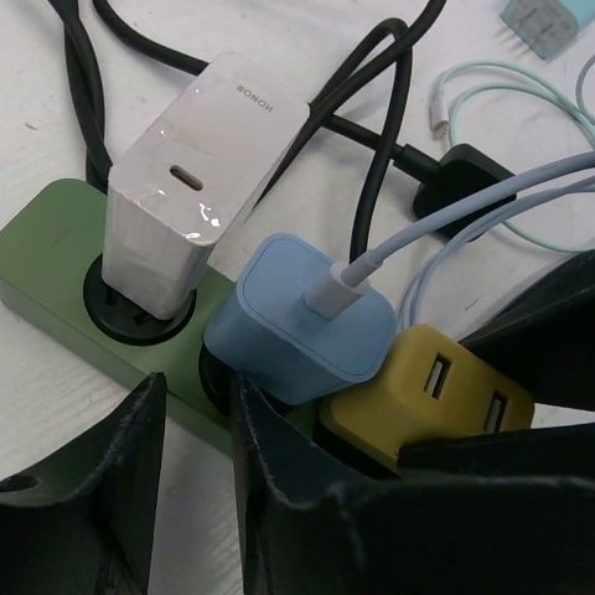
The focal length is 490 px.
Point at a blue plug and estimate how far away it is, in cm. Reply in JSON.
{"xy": [301, 356], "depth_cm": 12.0}
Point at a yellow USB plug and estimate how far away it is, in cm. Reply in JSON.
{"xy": [431, 391], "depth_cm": 12.2}
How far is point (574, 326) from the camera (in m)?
0.10
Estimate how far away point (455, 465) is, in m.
0.11
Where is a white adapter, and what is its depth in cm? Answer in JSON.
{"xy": [191, 179], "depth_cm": 11.1}
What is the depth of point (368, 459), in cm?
14.2
